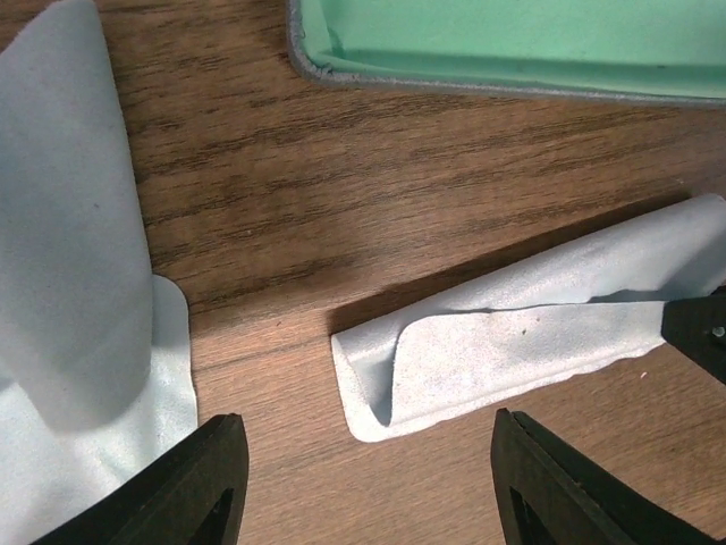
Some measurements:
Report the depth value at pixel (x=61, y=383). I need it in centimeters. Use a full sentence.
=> Pixel (x=61, y=383) has a depth from the camera of 9.8 cm.
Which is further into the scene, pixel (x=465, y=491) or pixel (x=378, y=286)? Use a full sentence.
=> Between pixel (x=465, y=491) and pixel (x=378, y=286), the greater distance from the camera belongs to pixel (x=465, y=491).
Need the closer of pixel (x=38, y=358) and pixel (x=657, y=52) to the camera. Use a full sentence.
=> From the camera's viewpoint, the closer of pixel (x=38, y=358) and pixel (x=657, y=52) is pixel (x=38, y=358).
